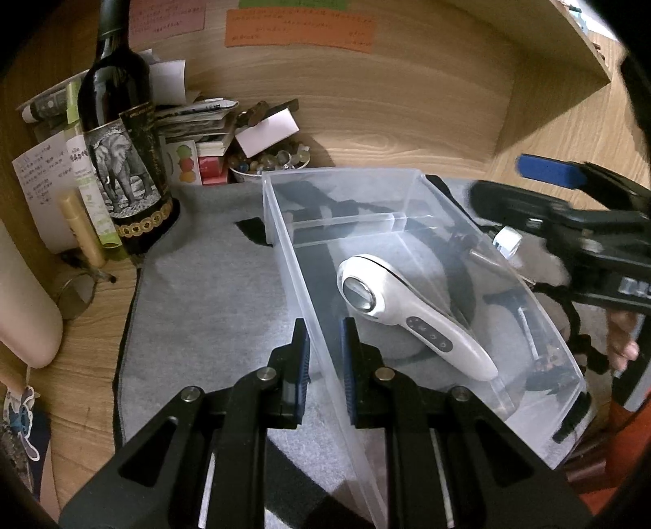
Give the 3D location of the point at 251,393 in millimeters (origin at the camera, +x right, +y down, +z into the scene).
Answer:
(-23, 39, 66)

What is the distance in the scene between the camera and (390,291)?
0.558 ft

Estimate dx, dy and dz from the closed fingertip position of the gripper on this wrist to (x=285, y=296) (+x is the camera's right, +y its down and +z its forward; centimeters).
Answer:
(-3.3, -0.8, 7.4)

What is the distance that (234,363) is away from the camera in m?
0.159

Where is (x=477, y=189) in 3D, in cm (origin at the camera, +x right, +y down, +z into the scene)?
(7.2, -3.6, 10.0)

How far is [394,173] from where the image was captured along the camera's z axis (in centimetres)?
23.3

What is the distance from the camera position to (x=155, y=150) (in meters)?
0.158

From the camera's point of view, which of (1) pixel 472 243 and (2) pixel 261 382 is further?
(1) pixel 472 243

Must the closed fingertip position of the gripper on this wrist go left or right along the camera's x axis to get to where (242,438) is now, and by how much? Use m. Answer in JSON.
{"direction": "left", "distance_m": 0.021}

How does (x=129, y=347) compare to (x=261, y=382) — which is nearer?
(x=261, y=382)

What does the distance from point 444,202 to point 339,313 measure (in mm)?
140

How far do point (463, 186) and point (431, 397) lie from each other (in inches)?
16.42

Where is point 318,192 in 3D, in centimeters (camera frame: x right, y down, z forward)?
(-0.7, -6.6, 22.2)

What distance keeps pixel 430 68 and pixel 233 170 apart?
345 mm

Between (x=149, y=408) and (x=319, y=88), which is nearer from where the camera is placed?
(x=149, y=408)

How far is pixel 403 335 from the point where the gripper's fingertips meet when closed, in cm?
8.8

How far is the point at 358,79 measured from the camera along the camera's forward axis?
0.960 ft

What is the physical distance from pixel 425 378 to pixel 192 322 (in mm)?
186

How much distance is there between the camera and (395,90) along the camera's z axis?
312 millimetres

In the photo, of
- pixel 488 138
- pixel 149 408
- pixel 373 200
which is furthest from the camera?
pixel 488 138

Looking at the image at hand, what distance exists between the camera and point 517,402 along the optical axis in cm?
14.4

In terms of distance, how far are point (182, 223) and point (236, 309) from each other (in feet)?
0.353

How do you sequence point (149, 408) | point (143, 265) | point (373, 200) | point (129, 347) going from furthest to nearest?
1. point (373, 200)
2. point (143, 265)
3. point (129, 347)
4. point (149, 408)

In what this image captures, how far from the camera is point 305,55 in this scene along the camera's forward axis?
0.252 metres

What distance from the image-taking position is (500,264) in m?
0.161

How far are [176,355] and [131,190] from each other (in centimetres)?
13.6

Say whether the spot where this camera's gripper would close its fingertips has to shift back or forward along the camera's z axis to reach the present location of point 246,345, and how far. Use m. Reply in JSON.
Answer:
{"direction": "forward", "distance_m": 0.040}
